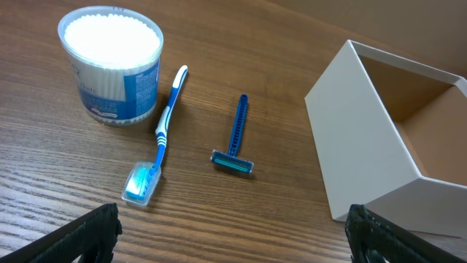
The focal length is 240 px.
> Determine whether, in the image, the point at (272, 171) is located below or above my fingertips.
above
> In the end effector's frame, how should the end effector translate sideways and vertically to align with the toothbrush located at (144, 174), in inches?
left: 3.0 / down: 1.9
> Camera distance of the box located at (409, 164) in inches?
6.9
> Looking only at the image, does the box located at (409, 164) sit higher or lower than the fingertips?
higher
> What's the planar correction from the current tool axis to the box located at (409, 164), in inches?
right: 5.2 / down: 1.1
